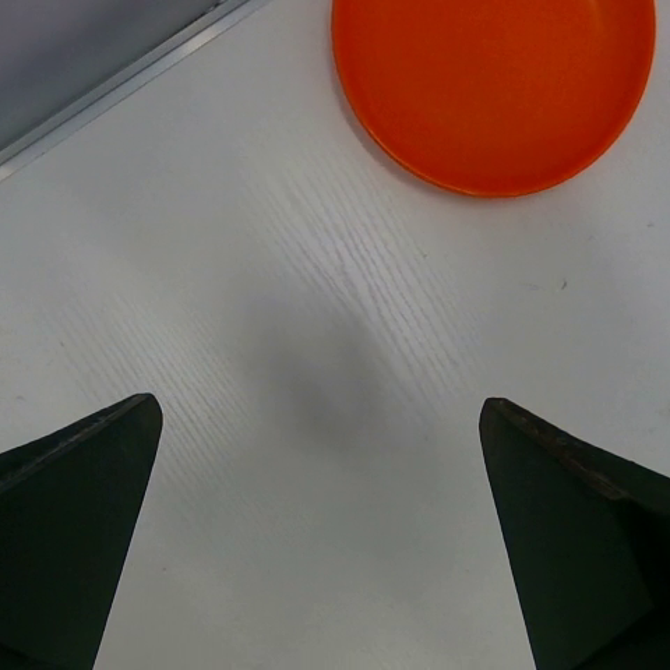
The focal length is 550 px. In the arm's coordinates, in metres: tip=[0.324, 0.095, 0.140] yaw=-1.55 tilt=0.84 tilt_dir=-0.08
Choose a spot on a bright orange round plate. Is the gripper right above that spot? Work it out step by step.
Bright orange round plate: pixel (493, 97)
Where the gripper would land: (304, 365)
Gap right in the image ≈ 0.091 m
Gap up in the image ≈ 0.130 m
Image right, in the arm's axes = (cos(yaw), sin(yaw)) = (cos(-1.55), sin(-1.55)) = (0.021, -1.000)
Image up, in the arm's axes = (-sin(yaw), cos(yaw)) = (1.000, 0.021)
Move = gap right × image right + gap up × image up = 0.091 × (0.021, -1.000) + 0.130 × (1.000, 0.021) = (0.132, -0.088) m
Target = tip + move = (0.324, 0.095) + (0.132, -0.088) = (0.456, 0.007) m
Length of the move = √(0.132² + (-0.088)²) = 0.159 m
Lined up (within 0.02 m)? 0.159 ≥ 0.02, so no
